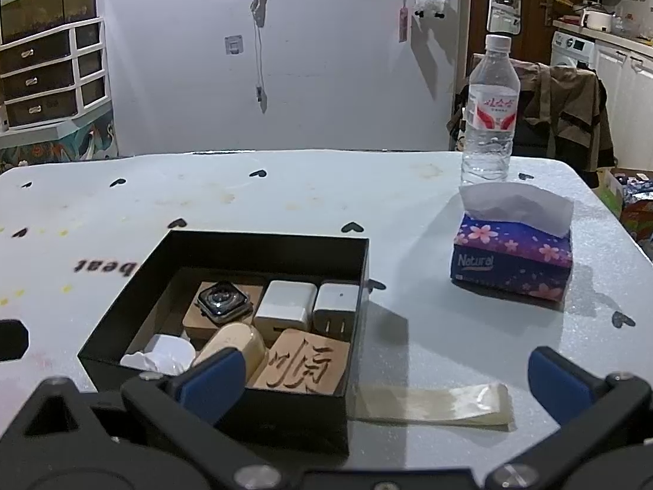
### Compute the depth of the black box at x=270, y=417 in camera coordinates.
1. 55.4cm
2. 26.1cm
2

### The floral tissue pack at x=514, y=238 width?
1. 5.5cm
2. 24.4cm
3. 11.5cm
3

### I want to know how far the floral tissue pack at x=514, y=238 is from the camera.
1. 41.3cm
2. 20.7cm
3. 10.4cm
1

